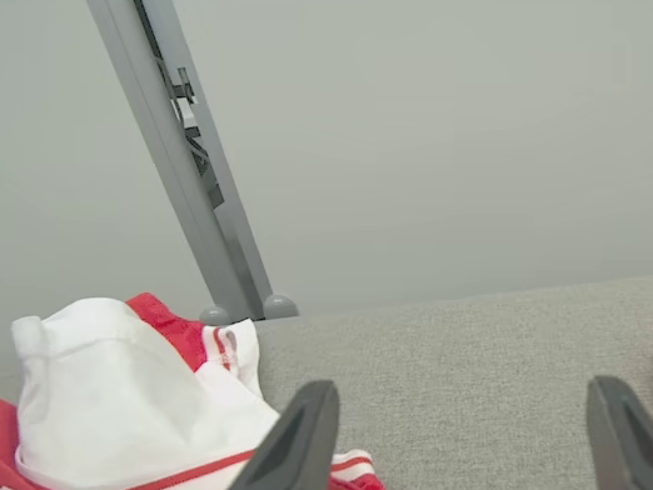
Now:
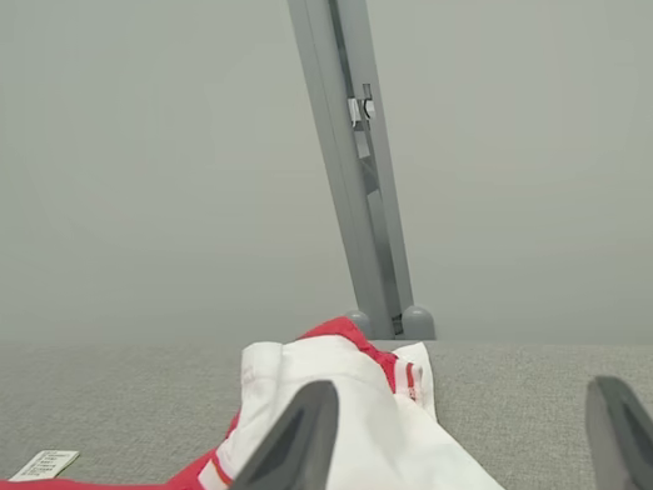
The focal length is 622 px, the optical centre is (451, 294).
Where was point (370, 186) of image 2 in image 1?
[211, 190]
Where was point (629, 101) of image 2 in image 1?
[452, 67]
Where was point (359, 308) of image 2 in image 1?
[217, 305]
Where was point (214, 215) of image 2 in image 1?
[43, 228]
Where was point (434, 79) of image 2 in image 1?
[255, 61]
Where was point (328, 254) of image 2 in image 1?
[174, 254]
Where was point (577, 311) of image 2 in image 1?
[436, 281]
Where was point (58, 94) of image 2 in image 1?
out of view
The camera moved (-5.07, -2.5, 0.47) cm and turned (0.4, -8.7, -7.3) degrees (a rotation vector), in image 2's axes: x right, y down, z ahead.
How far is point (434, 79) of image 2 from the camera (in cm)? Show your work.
Same point in image 1: (255, 61)
Lens distortion: small
With the camera's turn undone = (255, 61) rotated by (-0.4, 8.7, 7.3) degrees = (384, 57)
Parallax in x = 384 − 434 = -50 px
Pixels from centre = 384 − 451 = -67 px
Depth = (focal length × move right − pixels from centre × move ahead) ÷ parallax = (622 × (-5.07) − (-67) × 0.47) ÷ (-50) = (-3153.54 − (-31.49)) ÷ (-50) = -3122.05 ÷ (-50) = 62.4 cm
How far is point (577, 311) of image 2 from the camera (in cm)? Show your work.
Same point in image 1: (436, 281)
Lens distortion: small
With the camera's turn undone = (436, 281) rotated by (-0.4, 8.7, 7.3) degrees = (532, 289)
Parallax in x = 532 − 577 = -45 px
Pixels from centre = 532 − 451 = 81 px
Depth = (focal length × move right − pixels from centre × move ahead) ÷ parallax = (622 × (-5.07) − 81 × 0.47) ÷ (-45) = (-3153.54 − 38.07) ÷ (-45) = -3191.61 ÷ (-45) = 70.9 cm
